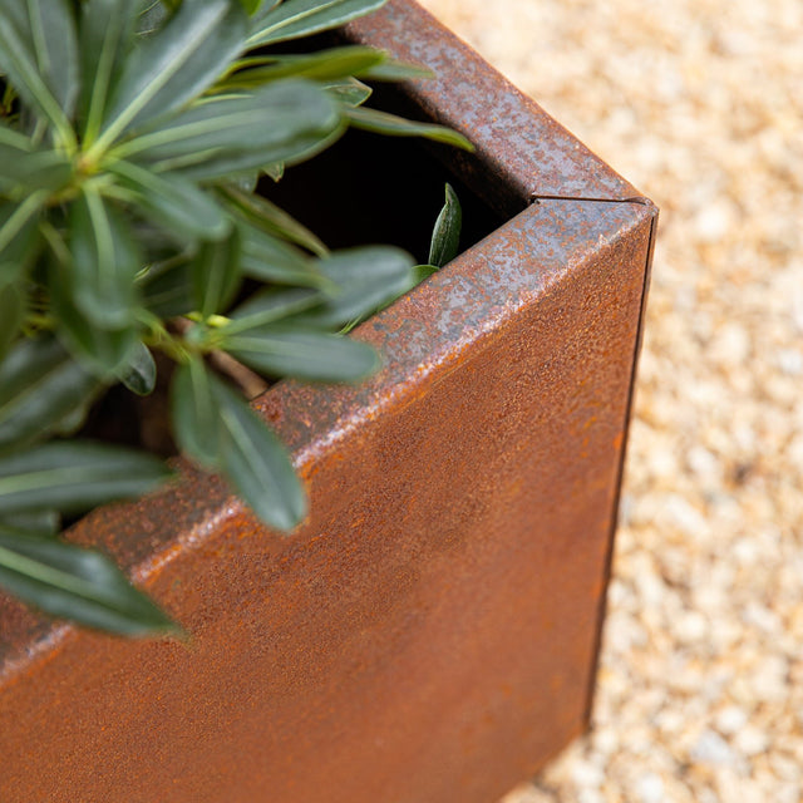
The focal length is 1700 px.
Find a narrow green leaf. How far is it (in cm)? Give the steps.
Position in the image: (239, 132)
Edges: (118, 154), (336, 107)
Span in pixels = √((336 − 118)² + (154 − 107)²) = 223 px
Real span ≈ 8.0 cm
Distance from the camera = focal length × real span ÷ span in pixels = 1700 × 8.0 ÷ 223 = 61.0 cm
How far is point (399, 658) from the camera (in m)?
0.85
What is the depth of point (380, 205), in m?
0.88
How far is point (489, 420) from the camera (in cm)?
75.2
